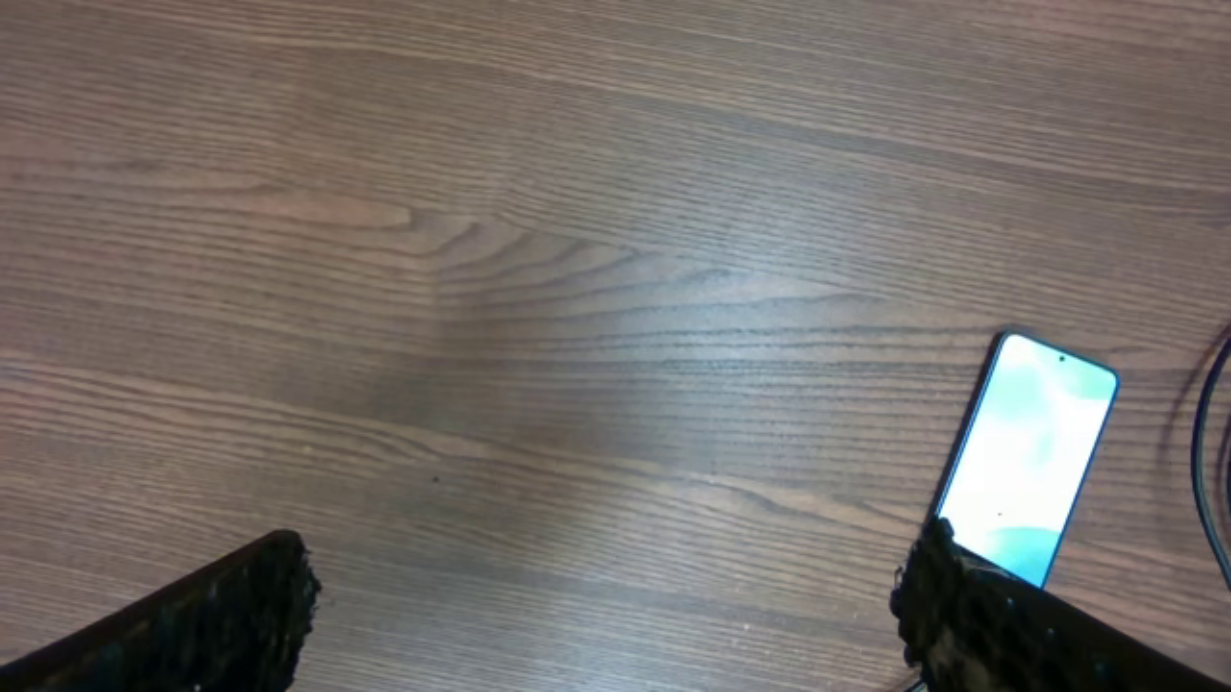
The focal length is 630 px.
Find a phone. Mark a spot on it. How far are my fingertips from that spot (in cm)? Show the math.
Where the fingertips would meet: at (610, 567), depth ≈ 9.5 cm
Phone: at (1041, 406), depth ≈ 36.2 cm
Ahead = object depth - fingertip depth = 36.2 - 9.5 = 26.7 cm
Right of the fingertips ≈ 24.9 cm
Down from the fingertips ≈ 0.1 cm
Distance = √(ahead² + right² + down²) = √(26.7² + 24.9² + 0.1²) = 36.5 cm
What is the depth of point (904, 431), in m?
0.37
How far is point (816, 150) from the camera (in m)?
0.37
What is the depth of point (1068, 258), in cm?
37.1
